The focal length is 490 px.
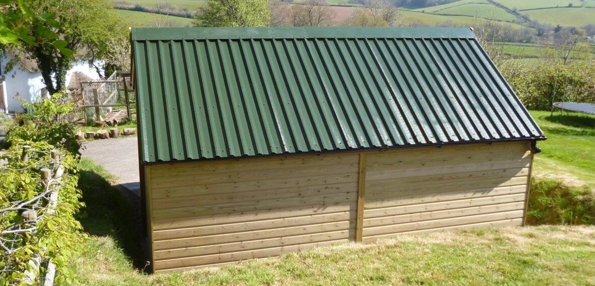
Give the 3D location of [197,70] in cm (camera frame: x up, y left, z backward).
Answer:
(143, 199, -981)

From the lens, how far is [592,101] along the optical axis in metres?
22.5

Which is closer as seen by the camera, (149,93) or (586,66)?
(149,93)

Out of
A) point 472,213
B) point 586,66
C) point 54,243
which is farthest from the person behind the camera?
point 586,66

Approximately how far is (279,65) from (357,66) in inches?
69.9

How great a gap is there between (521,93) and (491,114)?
60.4 feet

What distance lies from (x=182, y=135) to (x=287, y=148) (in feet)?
6.17

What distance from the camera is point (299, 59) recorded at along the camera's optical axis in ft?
35.0

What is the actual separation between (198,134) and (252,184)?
1333 mm

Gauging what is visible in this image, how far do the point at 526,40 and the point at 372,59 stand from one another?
59480mm

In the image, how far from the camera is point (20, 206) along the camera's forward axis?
4295mm

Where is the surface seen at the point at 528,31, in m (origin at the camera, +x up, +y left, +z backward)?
(15.43, -31.82, -68.57)

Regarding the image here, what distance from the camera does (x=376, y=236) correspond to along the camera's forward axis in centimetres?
1002

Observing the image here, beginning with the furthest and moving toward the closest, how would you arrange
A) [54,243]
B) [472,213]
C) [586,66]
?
1. [586,66]
2. [472,213]
3. [54,243]

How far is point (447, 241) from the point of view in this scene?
9.85 meters

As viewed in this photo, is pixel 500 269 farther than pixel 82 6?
No

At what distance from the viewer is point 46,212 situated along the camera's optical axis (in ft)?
15.9

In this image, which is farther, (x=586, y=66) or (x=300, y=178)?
(x=586, y=66)

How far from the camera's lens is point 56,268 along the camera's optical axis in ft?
15.8

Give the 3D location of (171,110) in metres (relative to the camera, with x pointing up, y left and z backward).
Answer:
(0.59, 2.29, -8.95)

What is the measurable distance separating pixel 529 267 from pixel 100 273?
6.94 meters

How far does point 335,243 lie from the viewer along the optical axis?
9738mm

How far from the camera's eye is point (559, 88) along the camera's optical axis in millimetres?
27532
